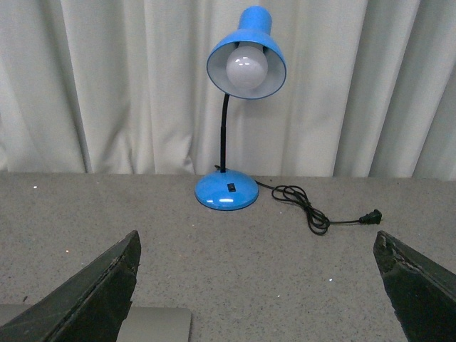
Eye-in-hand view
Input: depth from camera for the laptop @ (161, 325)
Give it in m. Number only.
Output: 0.353
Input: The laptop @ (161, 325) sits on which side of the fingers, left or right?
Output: left
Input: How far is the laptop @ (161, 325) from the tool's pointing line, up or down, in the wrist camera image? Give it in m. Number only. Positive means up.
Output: -0.270
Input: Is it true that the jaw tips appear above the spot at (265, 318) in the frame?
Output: yes
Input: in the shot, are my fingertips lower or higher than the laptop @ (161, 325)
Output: higher
